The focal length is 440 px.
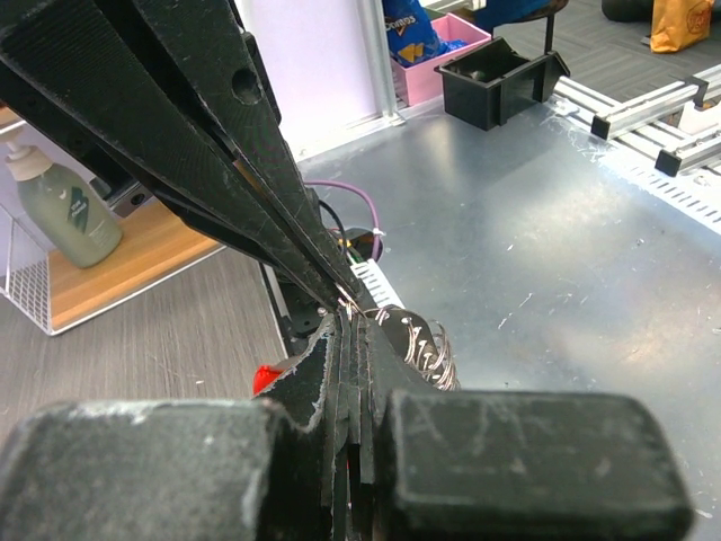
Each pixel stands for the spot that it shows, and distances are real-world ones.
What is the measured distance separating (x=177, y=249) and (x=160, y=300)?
0.083m

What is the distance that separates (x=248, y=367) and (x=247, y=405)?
0.460 metres

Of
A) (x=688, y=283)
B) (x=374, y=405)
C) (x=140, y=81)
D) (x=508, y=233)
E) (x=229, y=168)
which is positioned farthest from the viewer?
(x=508, y=233)

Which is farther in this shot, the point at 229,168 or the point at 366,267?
the point at 366,267

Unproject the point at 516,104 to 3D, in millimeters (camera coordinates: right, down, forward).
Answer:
(240, -262, 682)

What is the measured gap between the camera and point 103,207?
629 millimetres

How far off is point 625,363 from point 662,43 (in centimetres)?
239.4

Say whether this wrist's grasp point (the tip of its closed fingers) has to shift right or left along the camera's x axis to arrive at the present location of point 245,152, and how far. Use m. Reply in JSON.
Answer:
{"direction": "left", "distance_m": 0.030}

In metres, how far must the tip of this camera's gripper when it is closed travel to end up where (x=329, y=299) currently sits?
0.014

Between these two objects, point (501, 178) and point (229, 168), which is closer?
point (229, 168)

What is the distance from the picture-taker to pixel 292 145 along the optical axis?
762 mm

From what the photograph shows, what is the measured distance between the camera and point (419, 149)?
2.271ft

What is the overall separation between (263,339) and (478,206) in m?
0.316

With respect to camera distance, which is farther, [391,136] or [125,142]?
[391,136]

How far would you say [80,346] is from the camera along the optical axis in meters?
0.543

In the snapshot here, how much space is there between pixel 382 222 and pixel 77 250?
1.383ft

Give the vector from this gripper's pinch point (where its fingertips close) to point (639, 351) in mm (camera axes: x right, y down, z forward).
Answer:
(254, 52, 246)

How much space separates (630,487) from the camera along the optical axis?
3.0 centimetres

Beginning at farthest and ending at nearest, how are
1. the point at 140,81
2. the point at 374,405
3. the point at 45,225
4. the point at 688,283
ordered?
the point at 45,225 → the point at 688,283 → the point at 140,81 → the point at 374,405

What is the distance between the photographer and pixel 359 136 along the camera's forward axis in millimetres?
754

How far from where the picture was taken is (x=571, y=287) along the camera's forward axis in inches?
17.99

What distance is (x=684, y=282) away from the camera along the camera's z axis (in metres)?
0.435

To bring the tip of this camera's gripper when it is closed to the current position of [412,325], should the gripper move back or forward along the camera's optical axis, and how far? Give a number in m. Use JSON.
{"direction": "forward", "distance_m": 0.026}

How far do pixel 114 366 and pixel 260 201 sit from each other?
0.469 meters

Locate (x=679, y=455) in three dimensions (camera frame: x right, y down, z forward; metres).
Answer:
(0.241, 0.139, 0.331)

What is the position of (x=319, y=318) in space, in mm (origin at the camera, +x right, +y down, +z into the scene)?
(-46, 50, 486)

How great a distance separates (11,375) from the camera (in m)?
0.532
